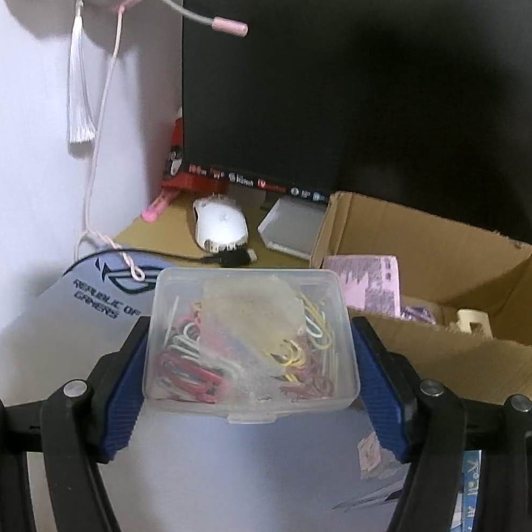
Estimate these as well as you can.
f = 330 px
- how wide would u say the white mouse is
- 2.4 inches
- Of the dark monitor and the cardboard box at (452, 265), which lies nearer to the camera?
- the dark monitor
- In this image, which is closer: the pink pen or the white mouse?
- the white mouse
